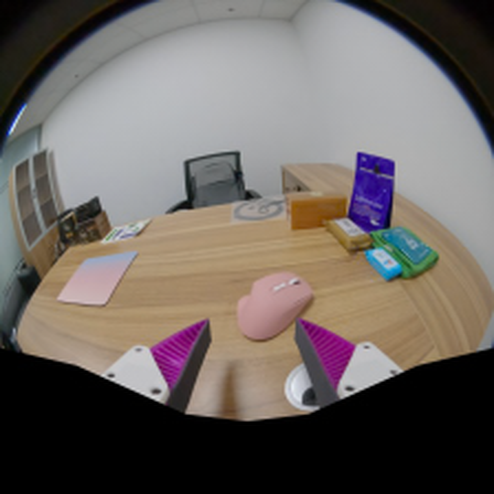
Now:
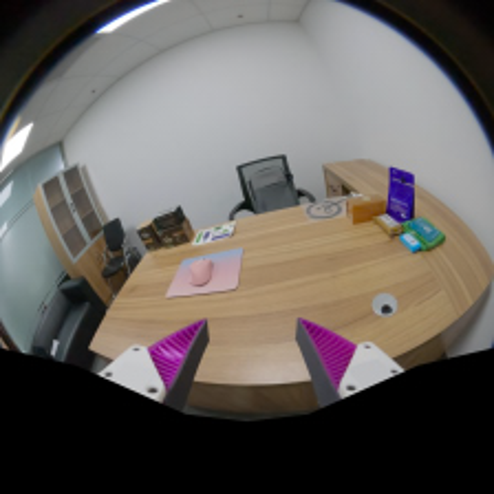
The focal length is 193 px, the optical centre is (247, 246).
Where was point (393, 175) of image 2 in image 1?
[362, 163]
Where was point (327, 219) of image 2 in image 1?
[257, 221]
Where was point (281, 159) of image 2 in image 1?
[233, 156]
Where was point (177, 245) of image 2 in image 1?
[90, 242]
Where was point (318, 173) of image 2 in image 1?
[277, 175]
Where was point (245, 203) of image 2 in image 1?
[187, 202]
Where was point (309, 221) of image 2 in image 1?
[232, 223]
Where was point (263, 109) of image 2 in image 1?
[226, 102]
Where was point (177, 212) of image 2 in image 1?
[92, 204]
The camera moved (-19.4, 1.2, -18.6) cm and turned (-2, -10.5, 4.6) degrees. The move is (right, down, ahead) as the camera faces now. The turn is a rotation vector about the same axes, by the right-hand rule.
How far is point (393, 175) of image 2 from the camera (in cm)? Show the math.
Match in image 1: (362, 163)
Lens distortion: too large to triangulate
Estimated depth ≈ 50.3 cm
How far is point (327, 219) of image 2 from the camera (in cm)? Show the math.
Match in image 1: (257, 221)
Lens distortion: too large to triangulate
Estimated depth ≈ 70.2 cm
